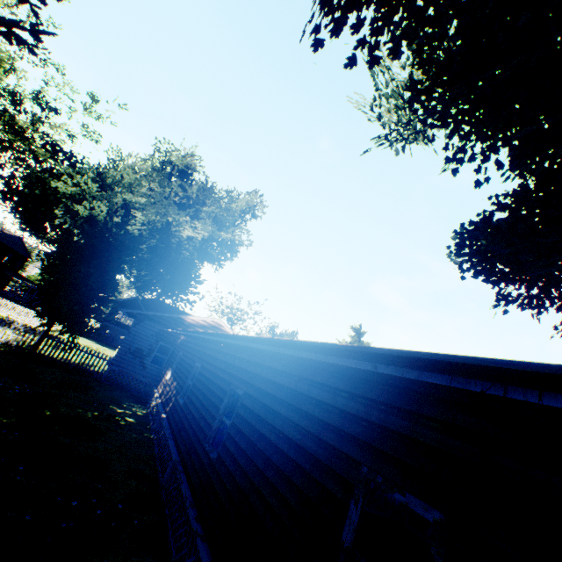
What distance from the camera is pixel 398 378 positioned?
6.88 feet

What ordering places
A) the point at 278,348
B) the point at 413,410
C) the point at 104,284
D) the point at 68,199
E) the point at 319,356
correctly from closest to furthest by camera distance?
the point at 319,356, the point at 413,410, the point at 278,348, the point at 104,284, the point at 68,199

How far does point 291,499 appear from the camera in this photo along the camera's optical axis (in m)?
3.90

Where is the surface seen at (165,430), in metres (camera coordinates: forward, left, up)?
(10.38, 4.26, -5.53)

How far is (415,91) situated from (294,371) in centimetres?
633

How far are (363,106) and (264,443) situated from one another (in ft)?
60.5

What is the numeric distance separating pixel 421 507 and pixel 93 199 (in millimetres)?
37699

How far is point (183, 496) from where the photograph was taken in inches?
272

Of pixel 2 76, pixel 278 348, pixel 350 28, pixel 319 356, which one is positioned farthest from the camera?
pixel 2 76

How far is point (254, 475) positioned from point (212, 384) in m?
4.43

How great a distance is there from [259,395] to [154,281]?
1383 inches

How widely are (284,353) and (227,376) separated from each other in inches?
206

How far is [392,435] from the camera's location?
3137 millimetres

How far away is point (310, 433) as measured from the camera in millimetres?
4227

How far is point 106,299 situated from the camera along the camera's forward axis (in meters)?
13.4

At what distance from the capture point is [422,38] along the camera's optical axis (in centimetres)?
618

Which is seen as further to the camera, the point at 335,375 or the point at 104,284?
the point at 104,284

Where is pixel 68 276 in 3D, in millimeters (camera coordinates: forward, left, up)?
(12547, 9508, 216)

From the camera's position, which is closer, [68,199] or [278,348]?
[278,348]

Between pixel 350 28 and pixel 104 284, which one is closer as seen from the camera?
pixel 350 28

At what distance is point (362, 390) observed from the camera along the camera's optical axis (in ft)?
12.5

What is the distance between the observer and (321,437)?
399 cm

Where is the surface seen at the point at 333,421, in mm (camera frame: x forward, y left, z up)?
(3973, -739, -1980)
